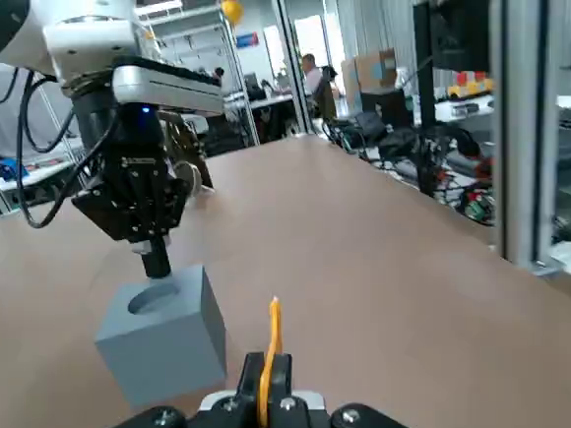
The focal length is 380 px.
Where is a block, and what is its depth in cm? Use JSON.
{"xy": [164, 336], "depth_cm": 31.3}
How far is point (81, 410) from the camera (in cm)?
35.5
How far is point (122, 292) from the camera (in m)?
0.371
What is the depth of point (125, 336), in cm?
30.6
